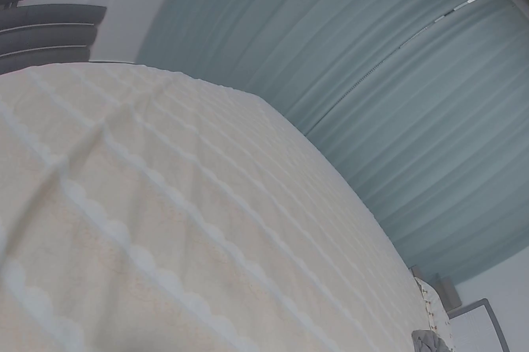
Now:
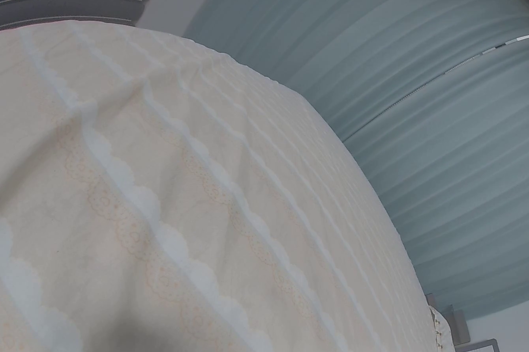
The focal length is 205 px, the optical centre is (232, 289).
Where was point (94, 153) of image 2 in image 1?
[73, 198]
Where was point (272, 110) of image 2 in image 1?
[225, 122]
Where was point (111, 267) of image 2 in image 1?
[99, 283]
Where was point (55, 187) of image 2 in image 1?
[49, 230]
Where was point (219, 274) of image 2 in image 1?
[182, 277]
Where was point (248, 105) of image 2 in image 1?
[200, 122]
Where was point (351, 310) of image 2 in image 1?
[314, 291]
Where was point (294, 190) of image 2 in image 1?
[247, 194]
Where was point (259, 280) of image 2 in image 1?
[217, 276]
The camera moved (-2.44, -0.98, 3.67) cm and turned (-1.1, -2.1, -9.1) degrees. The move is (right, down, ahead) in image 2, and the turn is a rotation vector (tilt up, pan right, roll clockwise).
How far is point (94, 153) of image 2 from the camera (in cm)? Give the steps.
Match in image 1: (73, 198)
Lens distortion: too large to triangulate
Depth by eye ~ 9.9 cm
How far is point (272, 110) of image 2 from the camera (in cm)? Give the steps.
Match in image 1: (225, 122)
Lens distortion: too large to triangulate
Depth by eye ~ 33.0 cm
